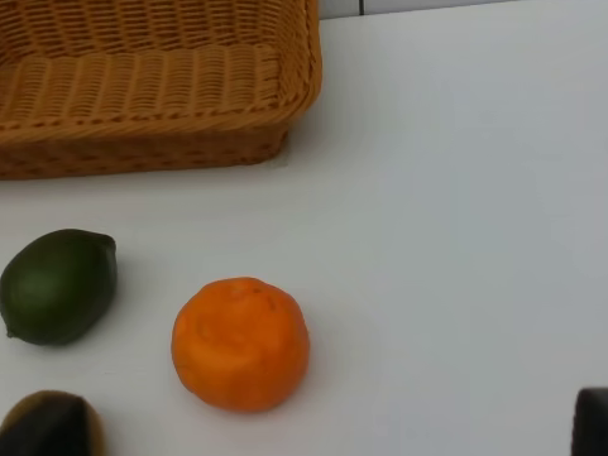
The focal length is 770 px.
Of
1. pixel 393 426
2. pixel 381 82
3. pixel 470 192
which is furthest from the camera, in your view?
pixel 381 82

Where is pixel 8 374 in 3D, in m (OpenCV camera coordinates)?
(-0.171, 0.085, 0.450)

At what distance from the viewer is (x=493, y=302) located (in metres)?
0.463

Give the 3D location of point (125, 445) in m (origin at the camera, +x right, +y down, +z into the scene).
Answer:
(-0.095, 0.116, 0.414)

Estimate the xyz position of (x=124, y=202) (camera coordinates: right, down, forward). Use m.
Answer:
(-0.126, -0.018, 0.544)

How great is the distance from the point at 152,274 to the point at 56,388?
0.093 meters

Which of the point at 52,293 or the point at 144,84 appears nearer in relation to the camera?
the point at 52,293

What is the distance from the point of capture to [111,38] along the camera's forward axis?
0.673 meters

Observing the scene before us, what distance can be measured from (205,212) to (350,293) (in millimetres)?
124

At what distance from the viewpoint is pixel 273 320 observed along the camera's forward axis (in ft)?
1.282

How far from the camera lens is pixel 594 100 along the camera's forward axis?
0.590 meters

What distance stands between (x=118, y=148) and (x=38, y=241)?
0.100 meters

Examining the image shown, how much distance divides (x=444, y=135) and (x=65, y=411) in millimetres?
493

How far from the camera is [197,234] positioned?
0.519 m

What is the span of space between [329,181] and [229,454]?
215 mm

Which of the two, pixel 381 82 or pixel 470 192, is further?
pixel 381 82

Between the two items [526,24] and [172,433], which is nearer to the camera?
[172,433]

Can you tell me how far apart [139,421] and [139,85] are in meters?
0.324

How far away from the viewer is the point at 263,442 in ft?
1.344

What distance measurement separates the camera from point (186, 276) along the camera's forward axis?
0.494 meters

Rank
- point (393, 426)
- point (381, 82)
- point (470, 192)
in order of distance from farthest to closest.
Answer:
point (381, 82) → point (470, 192) → point (393, 426)

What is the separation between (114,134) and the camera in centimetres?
49.8

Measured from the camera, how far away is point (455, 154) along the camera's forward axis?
557mm
